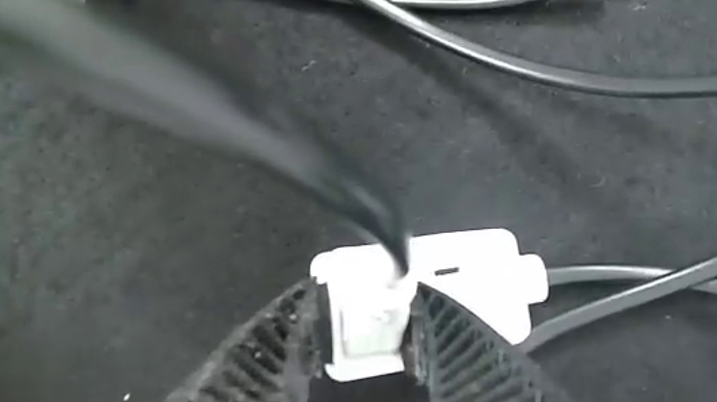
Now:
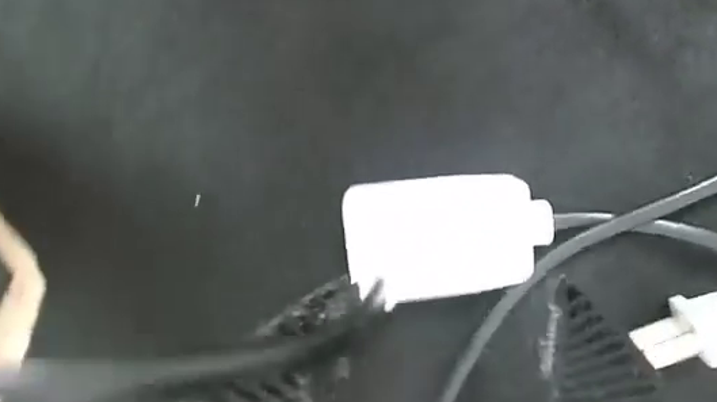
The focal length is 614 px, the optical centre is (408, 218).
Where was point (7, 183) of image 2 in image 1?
out of view
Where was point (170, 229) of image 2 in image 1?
out of view
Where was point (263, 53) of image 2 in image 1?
[212, 206]
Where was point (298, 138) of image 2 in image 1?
[250, 294]
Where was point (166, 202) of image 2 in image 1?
[98, 376]
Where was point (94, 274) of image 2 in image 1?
out of view
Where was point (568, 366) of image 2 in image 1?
on the gripper
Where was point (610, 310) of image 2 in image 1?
out of view
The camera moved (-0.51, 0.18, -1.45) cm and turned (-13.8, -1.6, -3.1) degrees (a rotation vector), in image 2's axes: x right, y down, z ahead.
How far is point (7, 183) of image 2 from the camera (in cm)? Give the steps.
In image 1: out of view, so can't triangulate
Depth ≈ 17.1 cm
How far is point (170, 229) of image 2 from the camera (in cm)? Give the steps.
In image 1: out of view, so can't triangulate
Depth ≈ 17.5 cm
